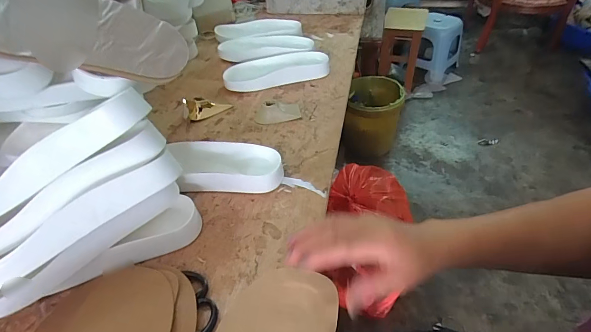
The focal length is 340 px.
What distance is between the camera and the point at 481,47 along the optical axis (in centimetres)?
230.9

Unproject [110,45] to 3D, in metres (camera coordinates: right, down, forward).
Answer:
(-0.207, -0.135, 0.381)

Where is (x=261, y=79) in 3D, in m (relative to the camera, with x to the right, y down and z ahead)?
(-0.073, -0.183, 0.720)

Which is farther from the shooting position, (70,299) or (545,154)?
(545,154)

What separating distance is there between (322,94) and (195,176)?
1.082 feet

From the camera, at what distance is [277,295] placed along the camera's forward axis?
347 mm

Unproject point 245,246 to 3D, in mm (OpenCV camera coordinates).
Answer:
(-63, 102, 428)

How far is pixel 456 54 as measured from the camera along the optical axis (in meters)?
2.10

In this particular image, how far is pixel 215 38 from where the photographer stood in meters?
0.93

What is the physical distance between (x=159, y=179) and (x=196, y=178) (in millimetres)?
110

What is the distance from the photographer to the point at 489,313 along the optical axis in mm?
1054

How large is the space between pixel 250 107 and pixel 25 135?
357 millimetres

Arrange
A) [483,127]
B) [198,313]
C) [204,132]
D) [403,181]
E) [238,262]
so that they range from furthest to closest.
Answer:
[483,127]
[403,181]
[204,132]
[238,262]
[198,313]

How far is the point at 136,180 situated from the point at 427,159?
1423 millimetres

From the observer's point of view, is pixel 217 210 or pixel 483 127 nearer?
pixel 217 210

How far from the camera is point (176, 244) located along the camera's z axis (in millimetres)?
429

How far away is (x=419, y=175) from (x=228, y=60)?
1.02 m

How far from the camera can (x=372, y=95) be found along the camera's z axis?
5.250ft

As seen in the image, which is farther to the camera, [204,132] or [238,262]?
[204,132]

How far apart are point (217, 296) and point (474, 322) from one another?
967 mm

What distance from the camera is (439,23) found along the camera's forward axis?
195.5 cm

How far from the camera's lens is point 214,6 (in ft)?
3.13

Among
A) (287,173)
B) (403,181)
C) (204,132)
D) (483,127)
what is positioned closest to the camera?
(287,173)
